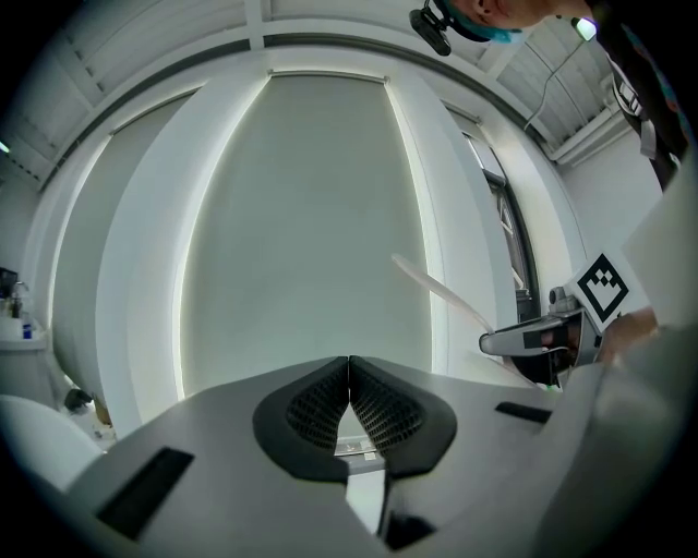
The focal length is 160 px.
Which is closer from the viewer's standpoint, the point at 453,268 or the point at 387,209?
the point at 453,268

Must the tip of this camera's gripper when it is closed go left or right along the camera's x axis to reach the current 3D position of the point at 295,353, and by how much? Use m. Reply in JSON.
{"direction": "left", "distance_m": 0.157}

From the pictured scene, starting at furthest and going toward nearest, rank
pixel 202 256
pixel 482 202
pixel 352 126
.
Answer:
pixel 352 126, pixel 202 256, pixel 482 202

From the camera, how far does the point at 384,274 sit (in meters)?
0.488

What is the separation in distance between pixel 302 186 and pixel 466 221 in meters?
0.514

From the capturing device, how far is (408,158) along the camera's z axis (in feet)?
1.947

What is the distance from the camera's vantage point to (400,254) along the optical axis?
0.507m

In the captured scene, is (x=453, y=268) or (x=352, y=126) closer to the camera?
(x=453, y=268)

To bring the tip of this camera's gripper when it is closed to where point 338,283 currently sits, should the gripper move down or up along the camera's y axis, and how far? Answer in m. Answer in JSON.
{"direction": "up", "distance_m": 0.038}

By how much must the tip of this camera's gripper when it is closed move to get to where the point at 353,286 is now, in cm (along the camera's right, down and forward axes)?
(0.4, -3.2, 35.9)

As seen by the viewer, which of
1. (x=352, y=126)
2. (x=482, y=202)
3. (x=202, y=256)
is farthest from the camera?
(x=352, y=126)

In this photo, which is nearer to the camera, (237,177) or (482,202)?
(482,202)

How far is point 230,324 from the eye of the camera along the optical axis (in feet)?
1.316

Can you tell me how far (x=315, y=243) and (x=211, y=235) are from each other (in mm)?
348

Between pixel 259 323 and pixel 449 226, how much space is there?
631 millimetres

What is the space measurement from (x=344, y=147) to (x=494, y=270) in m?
0.664

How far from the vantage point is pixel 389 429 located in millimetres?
66

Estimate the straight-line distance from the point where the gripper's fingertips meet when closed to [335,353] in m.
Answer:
0.360

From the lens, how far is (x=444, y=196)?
0.463 m

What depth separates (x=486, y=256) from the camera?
33.5 centimetres

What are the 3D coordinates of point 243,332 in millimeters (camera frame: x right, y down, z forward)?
(-296, 153, 404)

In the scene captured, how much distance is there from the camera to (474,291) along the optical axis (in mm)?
369

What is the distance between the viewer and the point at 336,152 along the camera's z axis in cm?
54.2

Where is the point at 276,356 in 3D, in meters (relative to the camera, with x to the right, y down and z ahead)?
(-0.201, 0.217, 0.408)

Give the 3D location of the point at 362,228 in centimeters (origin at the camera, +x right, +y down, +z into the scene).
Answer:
(4.1, -15.8, 50.1)

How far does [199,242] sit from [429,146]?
891 mm

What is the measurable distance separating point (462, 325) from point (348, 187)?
0.558 m
